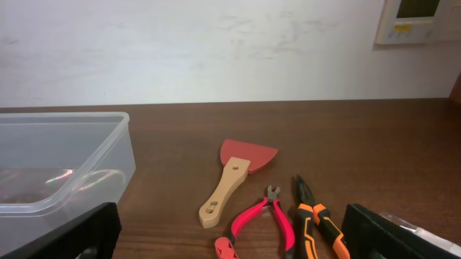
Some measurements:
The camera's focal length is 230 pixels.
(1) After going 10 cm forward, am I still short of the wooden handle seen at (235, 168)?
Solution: yes
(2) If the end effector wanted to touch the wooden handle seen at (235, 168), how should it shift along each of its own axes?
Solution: right: 1.0 cm; down: 13.9 cm; forward: 23.7 cm
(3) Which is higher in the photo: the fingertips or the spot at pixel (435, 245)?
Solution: the fingertips
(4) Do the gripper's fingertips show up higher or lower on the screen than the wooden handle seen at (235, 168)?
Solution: lower
